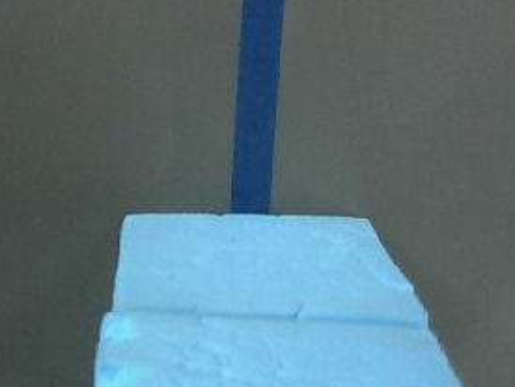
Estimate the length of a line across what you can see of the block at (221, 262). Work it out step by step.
Physical span ≈ 5.9 cm
Edge pixels: (120, 257), (399, 272)
Apparent span = √((399 − 120)² + (272 − 257)²) = 279 px
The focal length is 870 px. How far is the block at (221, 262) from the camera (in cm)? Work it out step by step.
Depth = focal length × physical span ÷ apparent span = 870 × 5.9 ÷ 279 = 18.4 cm
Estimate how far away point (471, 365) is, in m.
0.227
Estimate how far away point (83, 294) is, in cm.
22.0
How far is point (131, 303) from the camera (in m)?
0.163
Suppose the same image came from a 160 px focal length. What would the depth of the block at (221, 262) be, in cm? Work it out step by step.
Depth = focal length × physical span ÷ apparent span = 160 × 5.9 ÷ 279 = 3.4 cm
